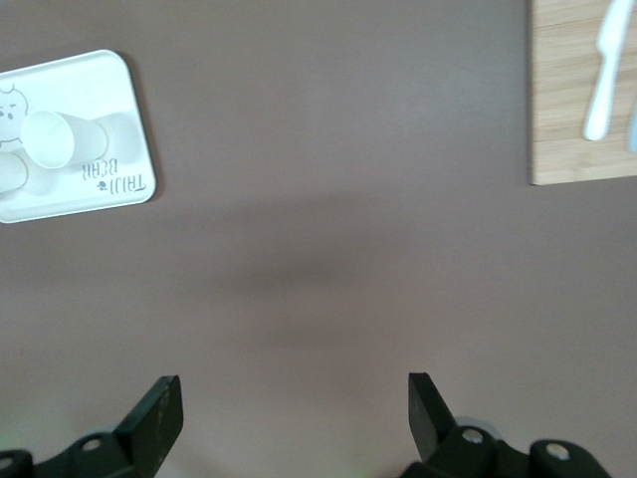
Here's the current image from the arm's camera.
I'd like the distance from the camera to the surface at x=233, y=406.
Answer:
25.9 in
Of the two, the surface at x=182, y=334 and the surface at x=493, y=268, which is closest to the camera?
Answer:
the surface at x=493, y=268
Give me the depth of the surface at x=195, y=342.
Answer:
25.2 in
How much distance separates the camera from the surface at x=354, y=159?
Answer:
20.9 in
